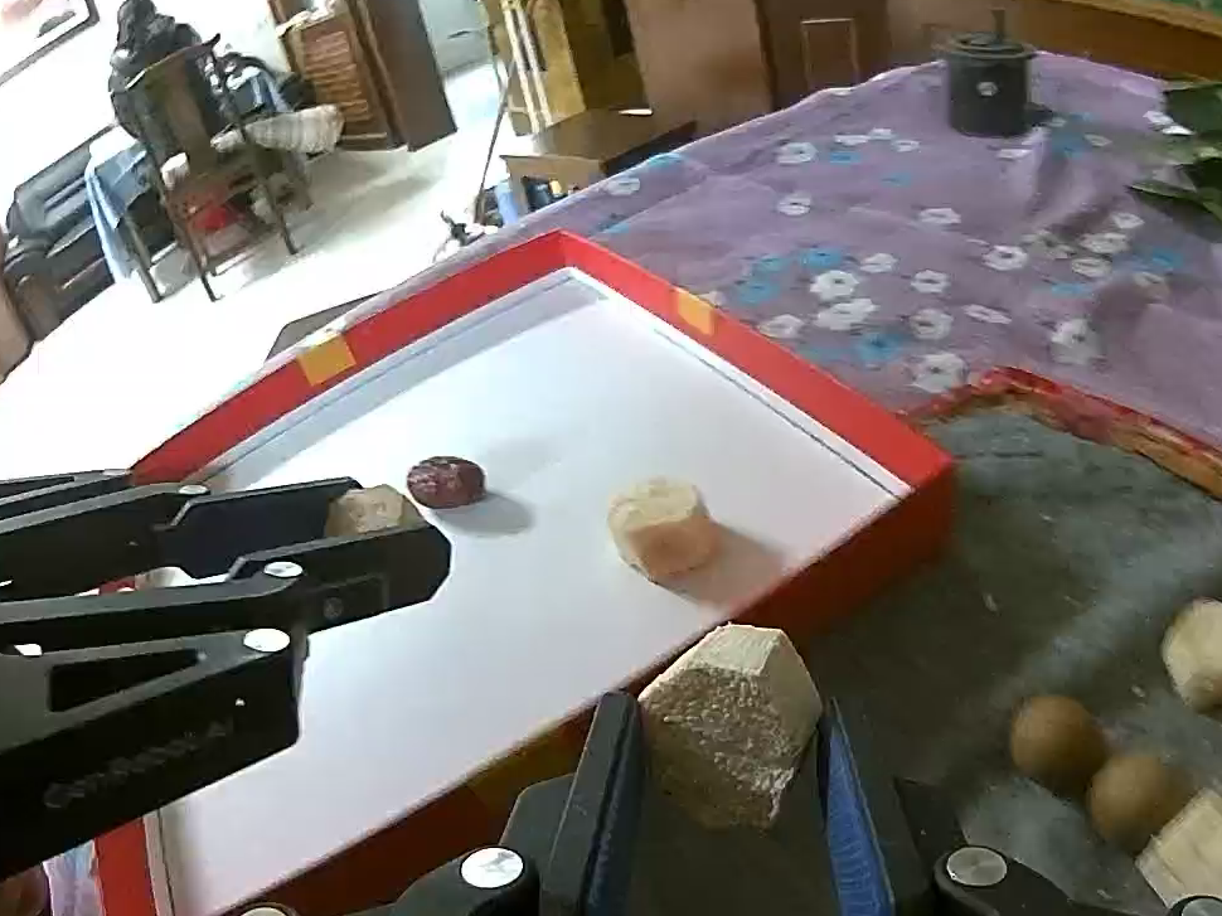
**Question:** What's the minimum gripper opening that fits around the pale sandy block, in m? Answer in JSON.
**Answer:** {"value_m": 0.029}

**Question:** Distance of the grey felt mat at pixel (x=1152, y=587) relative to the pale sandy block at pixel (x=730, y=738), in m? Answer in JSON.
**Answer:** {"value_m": 0.145}

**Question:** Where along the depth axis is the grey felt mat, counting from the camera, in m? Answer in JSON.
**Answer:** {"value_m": 0.193}

